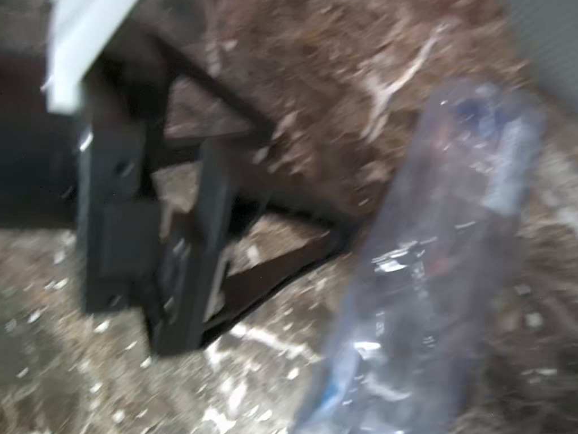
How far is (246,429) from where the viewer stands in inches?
7.76

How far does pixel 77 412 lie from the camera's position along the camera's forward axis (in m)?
0.25

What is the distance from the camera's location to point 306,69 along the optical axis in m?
0.24

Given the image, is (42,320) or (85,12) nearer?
(85,12)

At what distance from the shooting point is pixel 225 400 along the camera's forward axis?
207 mm

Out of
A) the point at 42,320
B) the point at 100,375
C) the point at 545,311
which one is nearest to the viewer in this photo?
the point at 545,311

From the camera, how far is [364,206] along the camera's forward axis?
20.0 centimetres

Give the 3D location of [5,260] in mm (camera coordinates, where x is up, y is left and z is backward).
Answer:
(-34, 222, -331)

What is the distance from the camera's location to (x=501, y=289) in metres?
0.16

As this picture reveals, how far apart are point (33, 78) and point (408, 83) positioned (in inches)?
6.49

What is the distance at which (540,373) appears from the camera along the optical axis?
5.63 inches

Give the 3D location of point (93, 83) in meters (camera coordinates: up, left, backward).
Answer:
(0.037, 0.058, -0.126)

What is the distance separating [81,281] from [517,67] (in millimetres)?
204

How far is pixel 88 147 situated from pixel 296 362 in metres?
0.14

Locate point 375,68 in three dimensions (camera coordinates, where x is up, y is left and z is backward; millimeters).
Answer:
(78, -51, -219)

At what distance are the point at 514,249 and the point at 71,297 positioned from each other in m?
0.28

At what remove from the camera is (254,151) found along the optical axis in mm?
243

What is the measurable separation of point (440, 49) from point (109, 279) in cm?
18.8

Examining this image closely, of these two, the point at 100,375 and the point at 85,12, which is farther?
the point at 100,375

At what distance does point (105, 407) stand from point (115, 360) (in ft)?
0.09

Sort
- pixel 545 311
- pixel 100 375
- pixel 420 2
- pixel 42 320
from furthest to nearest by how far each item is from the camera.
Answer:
pixel 42 320, pixel 100 375, pixel 420 2, pixel 545 311

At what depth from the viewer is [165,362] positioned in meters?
0.23

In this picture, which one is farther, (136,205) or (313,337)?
(313,337)
